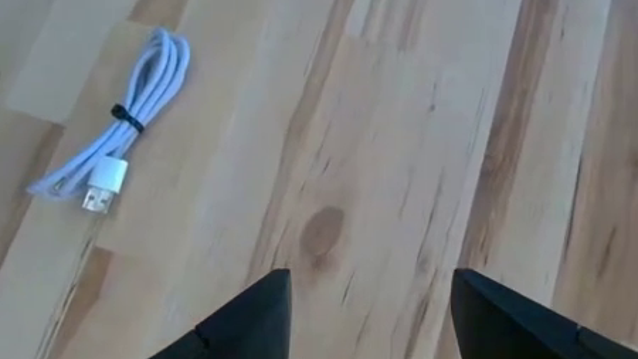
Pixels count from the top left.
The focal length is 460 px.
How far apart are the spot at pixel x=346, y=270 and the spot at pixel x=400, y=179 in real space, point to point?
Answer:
52 mm
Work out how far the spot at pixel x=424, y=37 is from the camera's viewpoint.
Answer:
249 mm
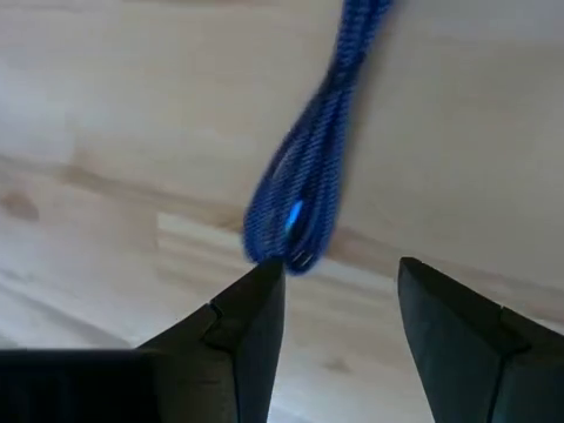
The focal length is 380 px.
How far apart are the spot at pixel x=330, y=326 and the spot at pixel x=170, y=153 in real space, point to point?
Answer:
113 mm
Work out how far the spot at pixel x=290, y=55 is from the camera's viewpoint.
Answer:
153 mm
